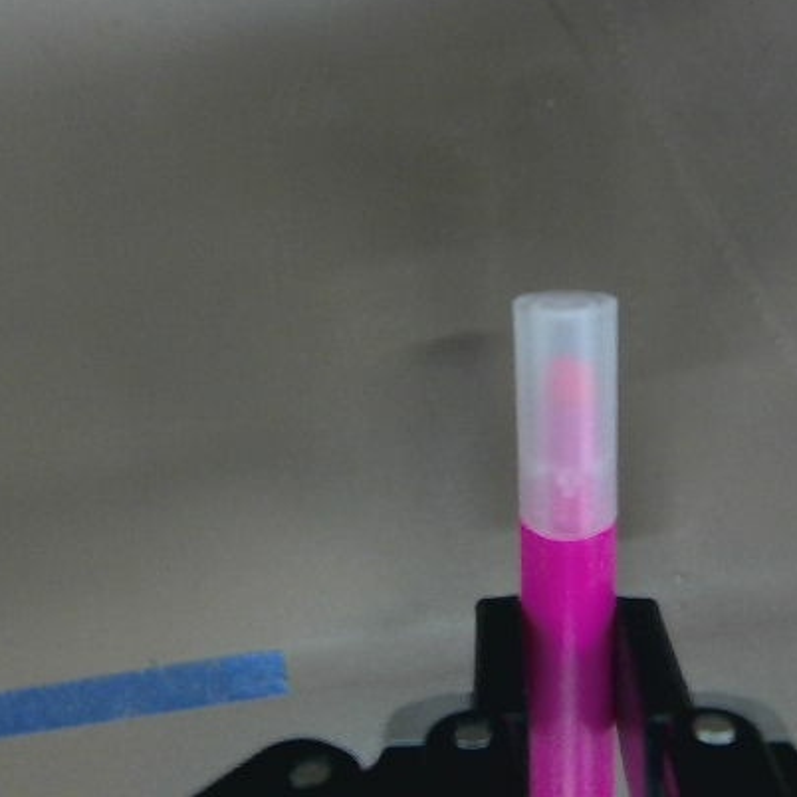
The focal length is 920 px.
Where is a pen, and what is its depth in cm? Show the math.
Position in the image: (566, 330)
Edge pixels: (522, 544), (615, 544)
Size in pixels = 615 − 522 = 93 px
Actual size ≈ 1.5 cm
Depth = focal length × actual size ÷ size in pixels = 920 × 1.5 ÷ 93 = 14.8 cm
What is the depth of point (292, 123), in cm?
16.2
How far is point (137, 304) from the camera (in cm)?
17.0
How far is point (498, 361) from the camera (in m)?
0.17
